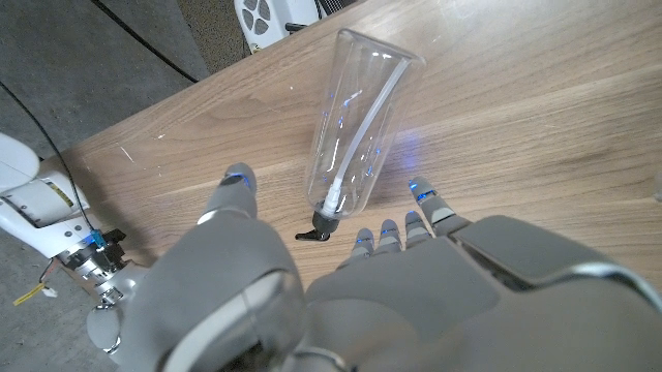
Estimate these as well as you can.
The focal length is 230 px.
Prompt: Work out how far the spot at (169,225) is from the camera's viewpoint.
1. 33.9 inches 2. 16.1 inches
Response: 2.

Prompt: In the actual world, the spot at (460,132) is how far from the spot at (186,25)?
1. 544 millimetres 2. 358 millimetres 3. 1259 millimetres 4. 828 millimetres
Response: 3.

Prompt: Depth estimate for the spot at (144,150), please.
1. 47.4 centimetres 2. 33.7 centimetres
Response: 2.

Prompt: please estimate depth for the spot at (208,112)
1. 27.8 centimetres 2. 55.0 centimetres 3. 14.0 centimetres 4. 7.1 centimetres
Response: 1.

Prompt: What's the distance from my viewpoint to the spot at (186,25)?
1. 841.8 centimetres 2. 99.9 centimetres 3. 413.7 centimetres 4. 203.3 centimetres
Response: 2.

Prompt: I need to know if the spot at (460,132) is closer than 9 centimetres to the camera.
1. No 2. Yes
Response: 1.

